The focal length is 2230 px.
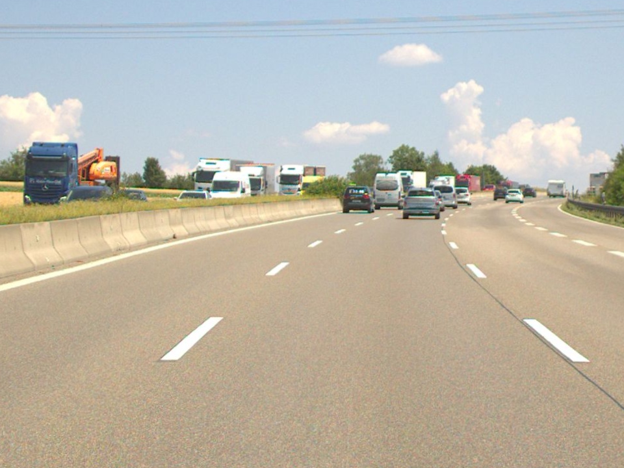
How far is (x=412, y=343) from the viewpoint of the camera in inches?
867

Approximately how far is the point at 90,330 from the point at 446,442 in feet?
34.6

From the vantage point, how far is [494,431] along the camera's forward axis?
1438cm

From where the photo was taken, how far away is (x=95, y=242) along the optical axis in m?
45.1

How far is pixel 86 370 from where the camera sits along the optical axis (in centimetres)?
1863

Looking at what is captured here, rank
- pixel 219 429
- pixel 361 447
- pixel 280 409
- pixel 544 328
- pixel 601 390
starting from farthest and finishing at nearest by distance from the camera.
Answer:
1. pixel 544 328
2. pixel 601 390
3. pixel 280 409
4. pixel 219 429
5. pixel 361 447

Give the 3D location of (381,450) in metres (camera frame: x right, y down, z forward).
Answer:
(0.41, 1.27, 13.11)

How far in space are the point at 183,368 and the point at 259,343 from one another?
118 inches

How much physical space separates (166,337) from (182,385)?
533cm

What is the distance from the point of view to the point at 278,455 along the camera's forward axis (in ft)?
42.3

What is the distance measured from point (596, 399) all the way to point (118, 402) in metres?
3.51

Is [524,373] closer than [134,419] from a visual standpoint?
No

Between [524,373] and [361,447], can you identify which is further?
[524,373]

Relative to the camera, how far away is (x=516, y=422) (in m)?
14.8

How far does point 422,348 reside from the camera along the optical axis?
21516 millimetres

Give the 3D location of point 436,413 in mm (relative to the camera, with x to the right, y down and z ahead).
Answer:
(858, 1225, 15309)

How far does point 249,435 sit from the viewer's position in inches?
547

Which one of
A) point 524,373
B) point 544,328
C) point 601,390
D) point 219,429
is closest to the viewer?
point 219,429

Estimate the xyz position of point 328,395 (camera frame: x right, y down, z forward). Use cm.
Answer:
(12, 119, 1661)

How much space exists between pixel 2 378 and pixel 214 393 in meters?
2.07

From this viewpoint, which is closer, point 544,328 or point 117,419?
point 117,419

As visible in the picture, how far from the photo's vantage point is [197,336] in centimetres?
2264

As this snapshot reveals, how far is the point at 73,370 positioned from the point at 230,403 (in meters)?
2.99
